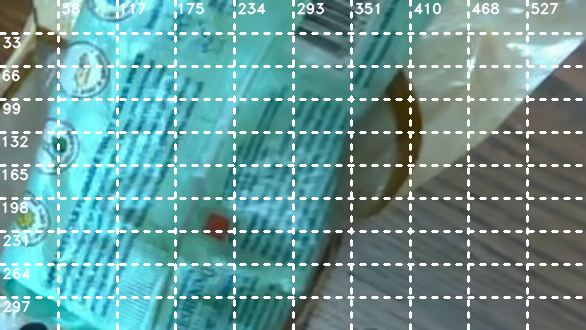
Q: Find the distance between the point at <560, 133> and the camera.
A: 0.158 metres
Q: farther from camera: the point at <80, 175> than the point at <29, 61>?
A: no
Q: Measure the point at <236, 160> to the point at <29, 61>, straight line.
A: 0.073 metres
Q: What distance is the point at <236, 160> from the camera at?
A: 0.138 metres
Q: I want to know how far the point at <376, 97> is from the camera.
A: 0.135 metres
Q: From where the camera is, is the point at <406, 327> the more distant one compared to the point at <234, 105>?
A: yes
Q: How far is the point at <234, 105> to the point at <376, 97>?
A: 0.031 metres
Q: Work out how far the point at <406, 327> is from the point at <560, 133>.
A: 0.071 metres
